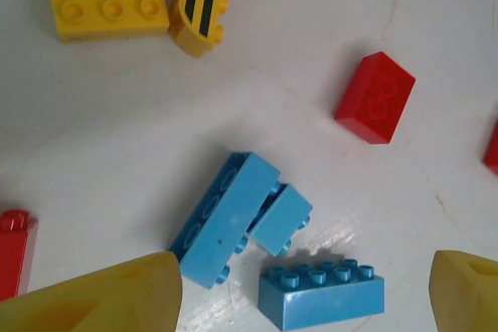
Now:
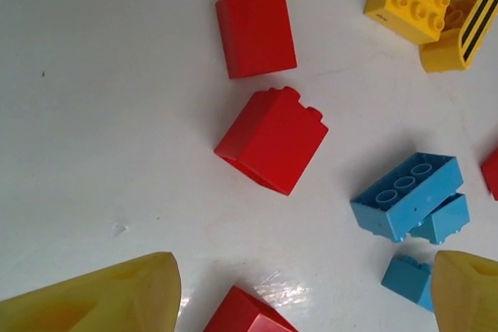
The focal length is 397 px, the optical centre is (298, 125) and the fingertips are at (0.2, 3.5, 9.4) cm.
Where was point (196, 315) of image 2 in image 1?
out of view
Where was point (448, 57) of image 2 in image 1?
[190, 39]
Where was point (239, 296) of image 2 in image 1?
out of view
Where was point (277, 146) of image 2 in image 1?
out of view
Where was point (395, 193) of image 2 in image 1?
[198, 228]
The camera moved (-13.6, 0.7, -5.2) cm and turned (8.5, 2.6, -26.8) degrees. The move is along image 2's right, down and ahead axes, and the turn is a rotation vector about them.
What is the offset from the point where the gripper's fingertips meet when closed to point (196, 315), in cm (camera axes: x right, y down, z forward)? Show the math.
Match in image 1: out of view, so can't triangulate
Depth by eye ~ 19.3 cm
Right of the camera = (x - centre x) * depth / focal length = (196 - 298) * 19.3 / 397 = -5.0 cm
Down from the camera = (y - centre y) * depth / focal length = (315 - 125) * 19.3 / 397 = 9.2 cm
Offset = (right, down, depth) - fingertips = (-5.0, 9.2, 19.3) - (0.2, 3.5, 9.4) = (-5.2, 5.7, 9.9) cm
Between the fingers? no
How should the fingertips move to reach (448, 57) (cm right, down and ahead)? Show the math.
Match in image 1: (190, 39)
Lens distortion: small
With the camera's turn undone = (190, 39) rotated by (-8.5, -2.6, 26.8) degrees = (211, 54)
Shift in x = 211 - 448 = -237 px
Pixels from centre = 211 - 298 = -87 px
Depth = (focal length * move right - pixels from centre * move ahead) / shift = (397 * (-13.6) - (-87) * (-5.2)) / (-237) = (-5399.2 - 452.4) / (-237) = -5851.6 / (-237) = 24.7 cm
Right of the camera = (x - centre x) * depth / focal length = (448 - 298) * 24.7 / 397 = 9.3 cm
Down from the camera = (y - centre y) * depth / focal length = (57 - 125) * 24.7 / 397 = -4.2 cm
Offset = (right, down, depth) - fingertips = (9.3, -4.2, 24.7) - (0.2, 3.5, 9.4) = (9.1, -7.7, 15.3) cm
Between the fingers? no
